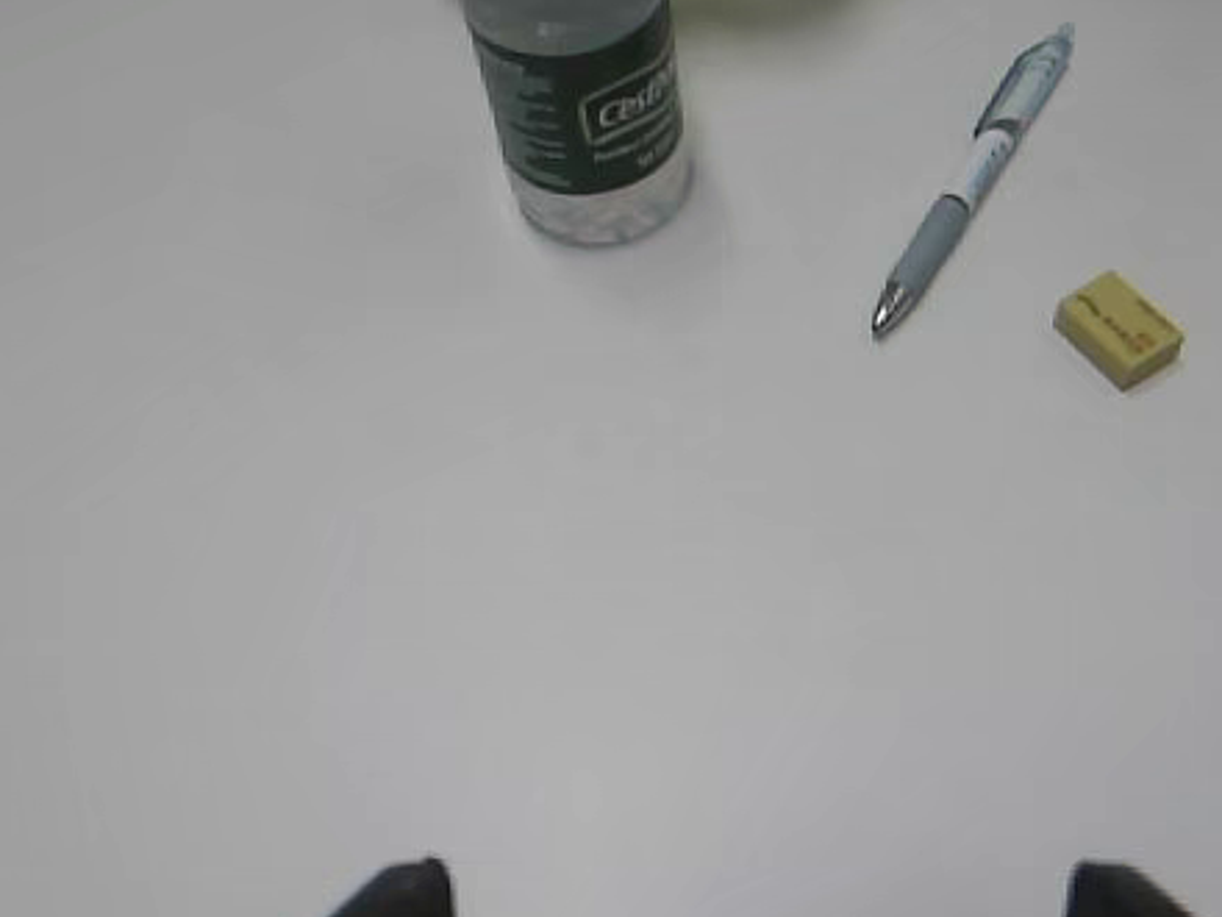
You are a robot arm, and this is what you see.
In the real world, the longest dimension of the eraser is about 1.3 inches.
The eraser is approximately 0.9 inches in width.
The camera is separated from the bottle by 15.2 inches.
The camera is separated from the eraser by 15.8 inches.
